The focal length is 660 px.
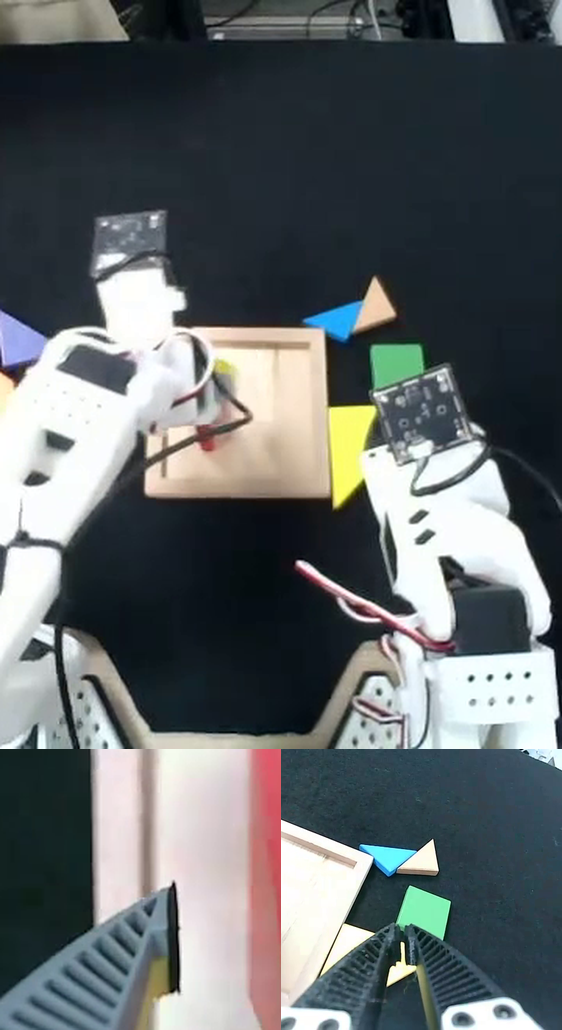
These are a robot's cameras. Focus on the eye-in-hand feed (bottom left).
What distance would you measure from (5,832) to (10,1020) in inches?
2.74

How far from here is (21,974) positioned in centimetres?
16.4

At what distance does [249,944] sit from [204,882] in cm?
1.8

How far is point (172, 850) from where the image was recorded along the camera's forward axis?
0.155m

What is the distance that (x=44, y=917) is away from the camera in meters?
0.161

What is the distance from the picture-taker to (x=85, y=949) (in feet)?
0.355

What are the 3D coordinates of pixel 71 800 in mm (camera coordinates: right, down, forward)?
(-16, -21, 155)

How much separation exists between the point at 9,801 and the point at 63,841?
0.050 feet

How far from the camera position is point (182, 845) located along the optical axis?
0.155 meters

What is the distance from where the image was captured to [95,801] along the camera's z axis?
0.154 m

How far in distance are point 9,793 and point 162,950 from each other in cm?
6.2

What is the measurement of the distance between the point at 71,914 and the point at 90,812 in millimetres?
25

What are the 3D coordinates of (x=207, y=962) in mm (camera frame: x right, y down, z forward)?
(16, 17, 160)

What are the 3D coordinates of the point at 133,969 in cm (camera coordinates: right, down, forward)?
(-0.1, 1.2, 10.5)

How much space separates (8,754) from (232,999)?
0.257ft

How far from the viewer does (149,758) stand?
15.1 cm

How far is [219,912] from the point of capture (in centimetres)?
15.8

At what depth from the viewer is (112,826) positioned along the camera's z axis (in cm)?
15.3
